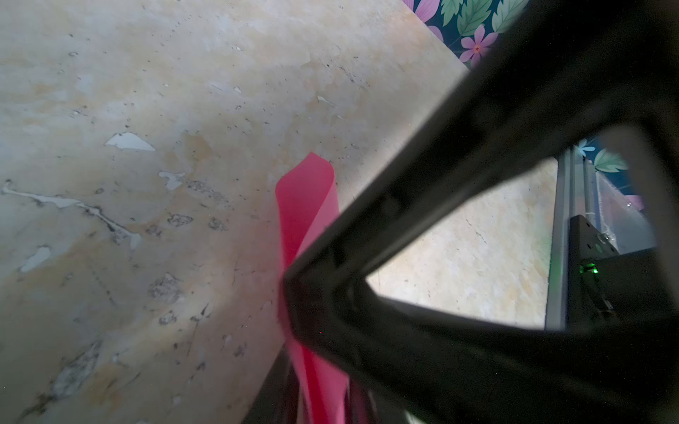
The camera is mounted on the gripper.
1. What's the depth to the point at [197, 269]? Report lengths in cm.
Approximately 12.0 cm
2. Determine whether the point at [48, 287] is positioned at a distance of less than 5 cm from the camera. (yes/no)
No
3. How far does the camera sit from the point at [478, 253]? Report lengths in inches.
Approximately 8.4 in
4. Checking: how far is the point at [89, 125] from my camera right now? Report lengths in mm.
Approximately 126 mm
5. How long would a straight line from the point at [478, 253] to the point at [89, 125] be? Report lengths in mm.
Approximately 289 mm
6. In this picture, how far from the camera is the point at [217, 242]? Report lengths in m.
Approximately 0.129 m
